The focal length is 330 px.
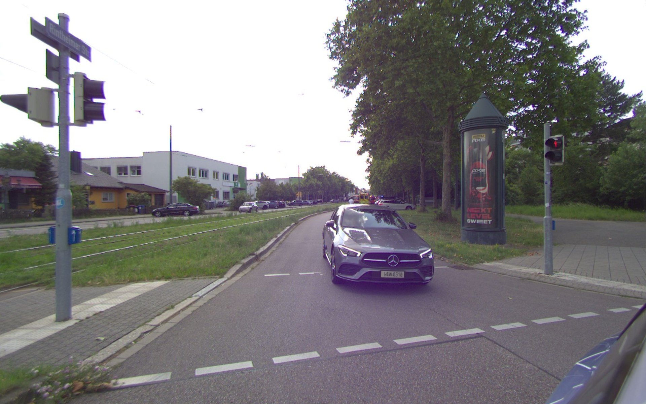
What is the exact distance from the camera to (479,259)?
28.9ft

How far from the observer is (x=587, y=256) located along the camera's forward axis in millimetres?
9546

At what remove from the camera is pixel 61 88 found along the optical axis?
413 centimetres

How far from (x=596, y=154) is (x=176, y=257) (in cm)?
4695

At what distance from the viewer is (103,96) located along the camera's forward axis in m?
4.20

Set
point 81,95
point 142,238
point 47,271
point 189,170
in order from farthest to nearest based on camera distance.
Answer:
point 189,170, point 142,238, point 47,271, point 81,95

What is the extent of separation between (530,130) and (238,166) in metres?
68.0

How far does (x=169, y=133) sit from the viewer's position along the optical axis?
4385 cm

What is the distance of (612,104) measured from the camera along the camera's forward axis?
39.5m

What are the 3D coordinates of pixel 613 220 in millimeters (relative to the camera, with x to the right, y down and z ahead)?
(18918, 1390, 21443)

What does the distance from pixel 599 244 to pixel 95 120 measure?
49.3ft

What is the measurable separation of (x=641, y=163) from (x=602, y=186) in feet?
16.9

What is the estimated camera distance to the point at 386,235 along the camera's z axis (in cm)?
597

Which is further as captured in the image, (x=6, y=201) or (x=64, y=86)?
(x=6, y=201)

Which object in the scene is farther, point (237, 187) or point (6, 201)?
point (237, 187)

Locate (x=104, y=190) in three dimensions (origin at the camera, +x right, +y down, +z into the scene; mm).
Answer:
(-27818, -960, 43427)

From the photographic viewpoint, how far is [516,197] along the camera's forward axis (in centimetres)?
3893

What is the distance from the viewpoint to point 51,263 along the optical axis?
779 centimetres

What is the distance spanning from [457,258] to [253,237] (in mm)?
6752

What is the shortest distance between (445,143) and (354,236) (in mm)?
15471

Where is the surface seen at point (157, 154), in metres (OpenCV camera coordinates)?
(-26.25, -6.93, 54.55)

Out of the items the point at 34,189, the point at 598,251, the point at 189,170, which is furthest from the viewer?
the point at 189,170
